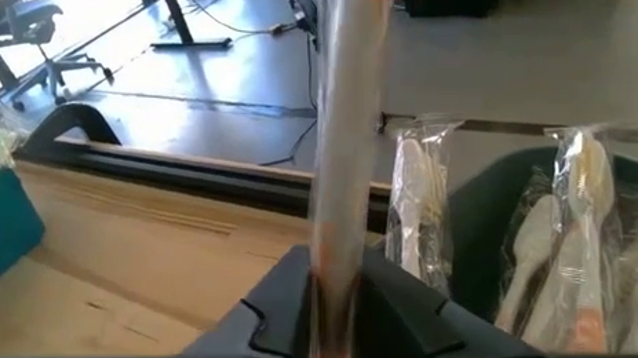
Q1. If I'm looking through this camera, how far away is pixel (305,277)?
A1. Around 0.3 ft.

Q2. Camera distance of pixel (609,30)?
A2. Around 6.9 ft.

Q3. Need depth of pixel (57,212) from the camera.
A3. Around 1.2 ft.

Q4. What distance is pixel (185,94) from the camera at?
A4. Around 8.4 ft.

